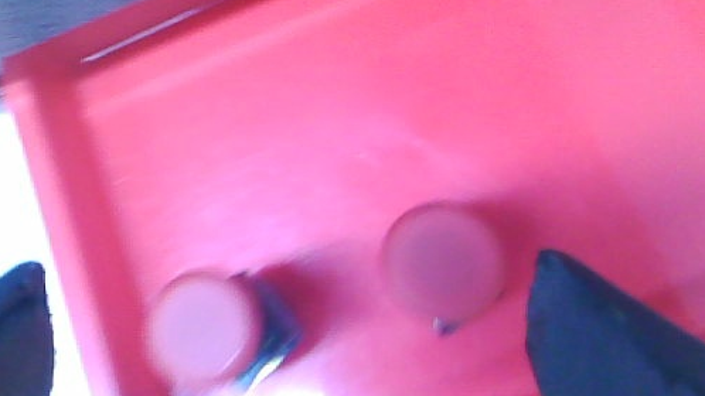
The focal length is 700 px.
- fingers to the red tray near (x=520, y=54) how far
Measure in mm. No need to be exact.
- 227 mm
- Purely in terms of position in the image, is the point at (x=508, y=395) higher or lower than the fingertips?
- lower
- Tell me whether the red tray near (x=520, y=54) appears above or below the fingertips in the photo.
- above
